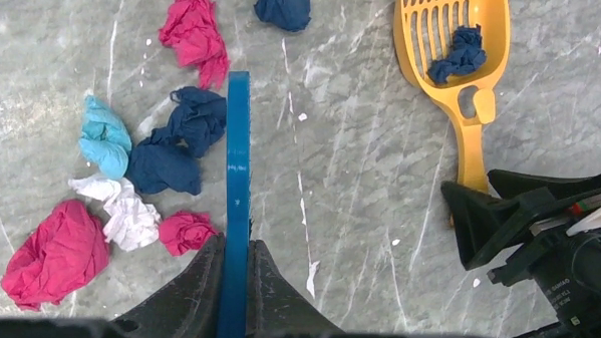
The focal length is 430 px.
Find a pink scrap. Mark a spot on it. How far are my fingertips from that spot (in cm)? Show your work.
Where the fingertips would meet: at (239, 246), depth ~ 14.9 cm
Pink scrap: at (189, 34), depth ~ 28.7 cm
Ahead = object depth - fingertip depth = 28.7 - 14.9 = 13.8 cm
Right of the fingertips ~ -3.9 cm
Down from the fingertips ~ -12.4 cm
Distance = sqrt(ahead**2 + right**2 + down**2) = sqrt(13.8**2 + (-3.9)**2 + (-12.4)**2) = 19.0 cm
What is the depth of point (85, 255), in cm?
27.7
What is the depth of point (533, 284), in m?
0.446
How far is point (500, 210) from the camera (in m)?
0.308
